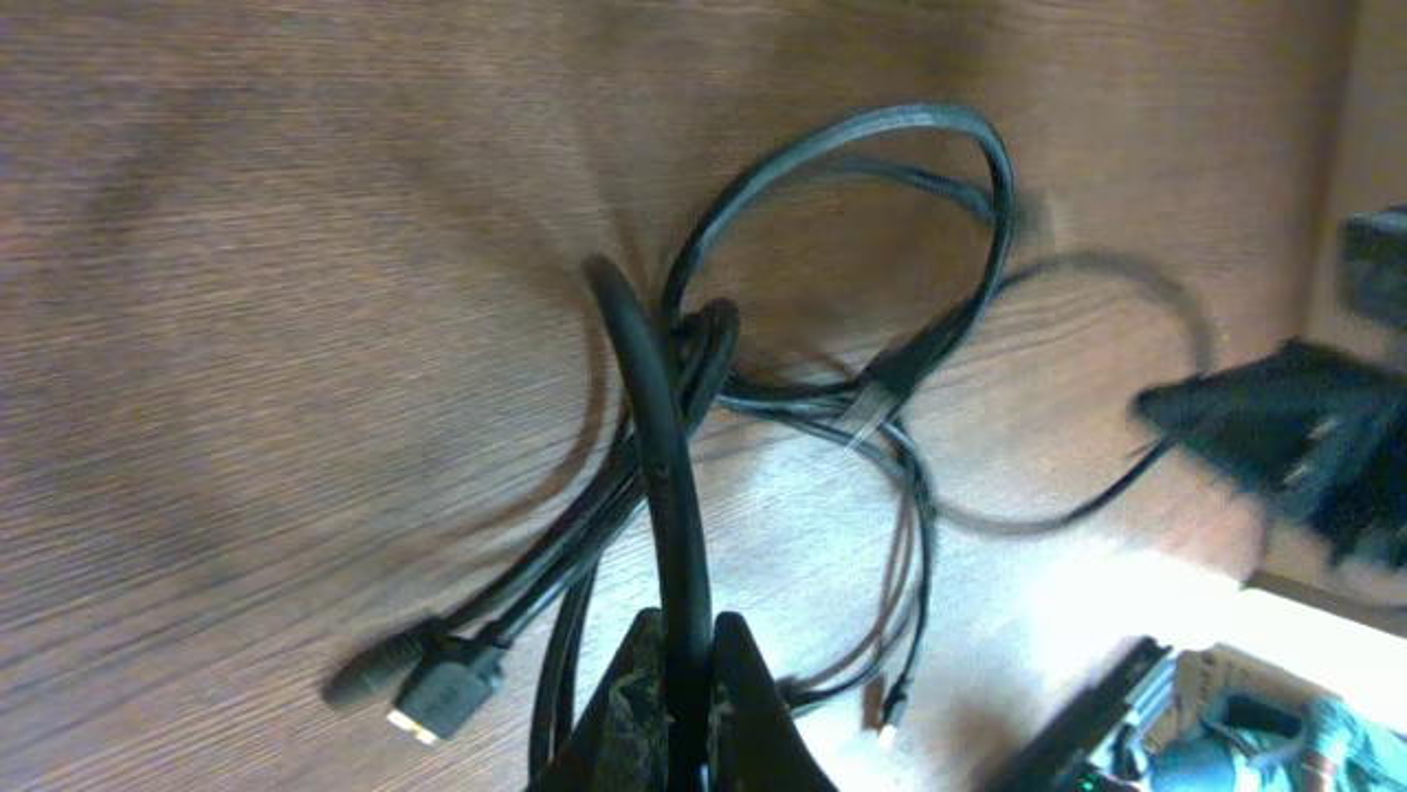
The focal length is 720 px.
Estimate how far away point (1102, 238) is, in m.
0.445
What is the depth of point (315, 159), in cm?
18.2
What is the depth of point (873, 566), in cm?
35.5
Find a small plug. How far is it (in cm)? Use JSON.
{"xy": [456, 678], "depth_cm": 22.1}
